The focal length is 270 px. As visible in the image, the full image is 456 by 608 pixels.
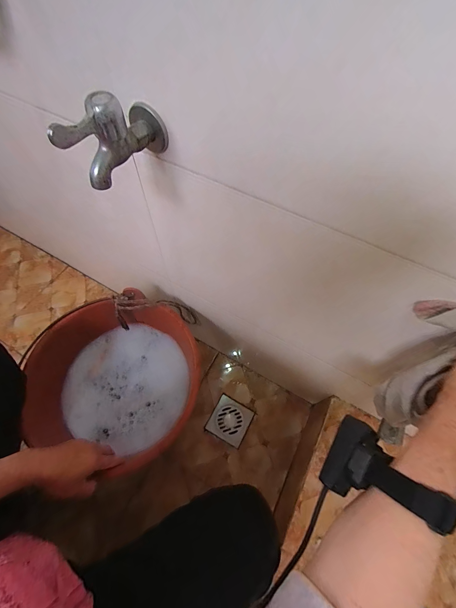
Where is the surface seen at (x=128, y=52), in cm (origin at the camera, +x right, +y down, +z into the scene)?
(-12.1, -30.5, 33.2)

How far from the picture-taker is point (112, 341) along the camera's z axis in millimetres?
647

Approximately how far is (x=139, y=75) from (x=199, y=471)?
0.79 meters

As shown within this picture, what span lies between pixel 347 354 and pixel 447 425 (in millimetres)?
214

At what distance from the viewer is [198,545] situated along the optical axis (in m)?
0.41

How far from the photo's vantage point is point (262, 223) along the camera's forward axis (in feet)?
1.05

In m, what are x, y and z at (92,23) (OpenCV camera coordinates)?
(-0.128, -0.264, 0.257)

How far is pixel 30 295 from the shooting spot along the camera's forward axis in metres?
0.90

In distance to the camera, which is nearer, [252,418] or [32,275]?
[252,418]

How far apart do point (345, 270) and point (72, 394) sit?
0.61 m

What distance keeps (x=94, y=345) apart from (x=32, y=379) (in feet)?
0.44

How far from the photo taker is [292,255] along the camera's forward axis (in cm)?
33.2

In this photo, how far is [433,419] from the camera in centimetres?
23.2

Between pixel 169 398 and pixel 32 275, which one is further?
pixel 32 275

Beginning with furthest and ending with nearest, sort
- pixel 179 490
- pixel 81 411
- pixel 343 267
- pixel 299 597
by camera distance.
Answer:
pixel 179 490 > pixel 81 411 > pixel 343 267 > pixel 299 597

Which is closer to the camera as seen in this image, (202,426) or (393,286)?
(393,286)

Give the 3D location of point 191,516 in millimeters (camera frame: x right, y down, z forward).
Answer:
(-60, 345, 438)

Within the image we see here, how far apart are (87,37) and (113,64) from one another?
7.1 cm

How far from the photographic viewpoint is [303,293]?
370 mm

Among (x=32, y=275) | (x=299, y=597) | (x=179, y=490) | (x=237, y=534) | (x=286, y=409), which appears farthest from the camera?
(x=32, y=275)

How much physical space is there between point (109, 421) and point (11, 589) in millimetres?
351

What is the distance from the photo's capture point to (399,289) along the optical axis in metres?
0.29

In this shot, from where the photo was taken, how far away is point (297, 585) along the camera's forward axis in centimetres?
22.1
